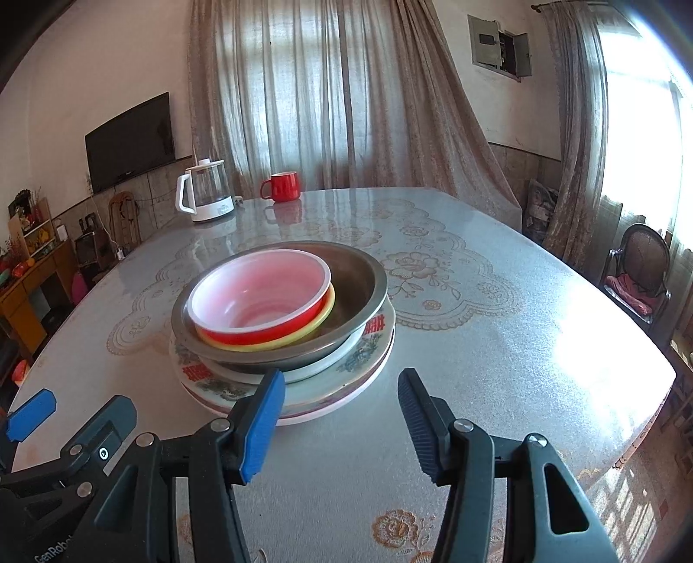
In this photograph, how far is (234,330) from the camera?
6.25 inches

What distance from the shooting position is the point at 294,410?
15.0 cm

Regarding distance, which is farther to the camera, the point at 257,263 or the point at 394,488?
the point at 257,263

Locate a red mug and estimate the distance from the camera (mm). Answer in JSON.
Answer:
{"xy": [281, 186], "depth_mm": 726}

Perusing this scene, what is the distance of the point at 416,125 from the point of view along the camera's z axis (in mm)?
1473

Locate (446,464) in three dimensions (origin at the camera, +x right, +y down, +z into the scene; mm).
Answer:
(30, 46, 61)

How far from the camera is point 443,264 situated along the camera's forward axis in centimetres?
37.7

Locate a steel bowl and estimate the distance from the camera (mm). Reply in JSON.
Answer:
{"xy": [364, 277], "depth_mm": 225}

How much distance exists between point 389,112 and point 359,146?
0.34 metres

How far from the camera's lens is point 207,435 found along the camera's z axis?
0.07 metres

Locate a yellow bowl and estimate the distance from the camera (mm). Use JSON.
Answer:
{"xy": [320, 318], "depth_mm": 185}

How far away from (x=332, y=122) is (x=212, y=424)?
6.467 feet

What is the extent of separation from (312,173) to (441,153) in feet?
3.03

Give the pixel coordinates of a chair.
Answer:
(640, 268)

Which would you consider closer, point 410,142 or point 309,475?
point 309,475

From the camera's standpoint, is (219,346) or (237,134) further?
(237,134)

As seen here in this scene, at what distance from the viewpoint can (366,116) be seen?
153.5 centimetres

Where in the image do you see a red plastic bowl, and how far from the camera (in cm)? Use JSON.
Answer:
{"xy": [260, 298], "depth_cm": 25.1}

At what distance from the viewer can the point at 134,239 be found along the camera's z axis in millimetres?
1763

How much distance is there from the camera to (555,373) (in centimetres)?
19.1

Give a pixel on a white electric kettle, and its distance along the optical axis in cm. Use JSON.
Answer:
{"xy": [203, 190], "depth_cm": 62.2}

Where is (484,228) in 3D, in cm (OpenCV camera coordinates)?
(32.6, -16.9, 52.7)

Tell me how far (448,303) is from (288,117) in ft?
5.99
